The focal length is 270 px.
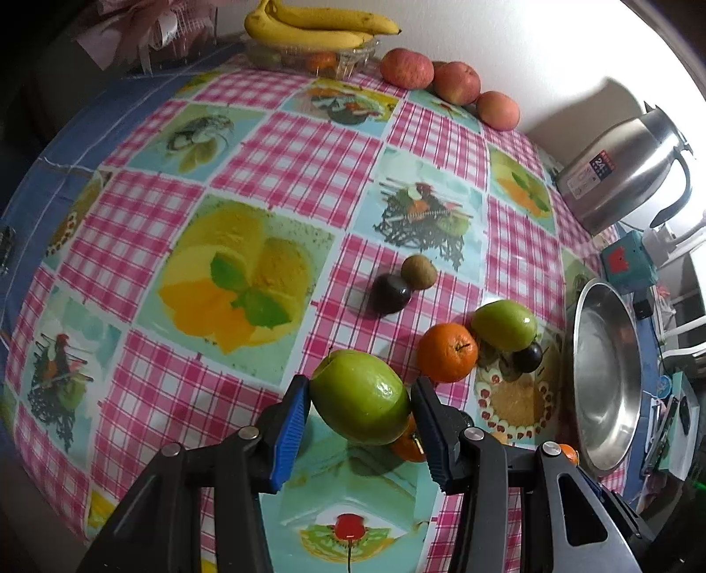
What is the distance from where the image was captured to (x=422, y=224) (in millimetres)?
214

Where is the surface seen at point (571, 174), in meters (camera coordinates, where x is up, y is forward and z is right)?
(0.213, 0.284, 0.334)

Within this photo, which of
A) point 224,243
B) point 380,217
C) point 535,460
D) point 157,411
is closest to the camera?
point 535,460

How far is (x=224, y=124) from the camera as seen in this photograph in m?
0.202

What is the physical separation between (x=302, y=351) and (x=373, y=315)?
0.052 metres

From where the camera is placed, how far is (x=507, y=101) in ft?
0.880

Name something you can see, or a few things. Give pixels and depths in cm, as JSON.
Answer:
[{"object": "tablecloth", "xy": [274, 146], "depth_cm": 20.5}, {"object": "green apple", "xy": [360, 399], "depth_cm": 9.9}]

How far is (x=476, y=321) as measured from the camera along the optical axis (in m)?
0.184

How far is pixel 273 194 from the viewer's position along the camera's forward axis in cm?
19.0

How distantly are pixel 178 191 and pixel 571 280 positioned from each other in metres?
0.419

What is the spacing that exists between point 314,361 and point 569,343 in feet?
0.854

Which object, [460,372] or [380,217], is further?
[380,217]

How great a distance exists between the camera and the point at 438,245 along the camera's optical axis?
21.1cm

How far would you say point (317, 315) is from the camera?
172 mm

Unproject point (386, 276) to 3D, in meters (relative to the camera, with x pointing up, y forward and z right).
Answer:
(0.022, 0.173, 0.018)

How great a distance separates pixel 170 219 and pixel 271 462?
0.193 m

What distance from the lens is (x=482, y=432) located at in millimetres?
72
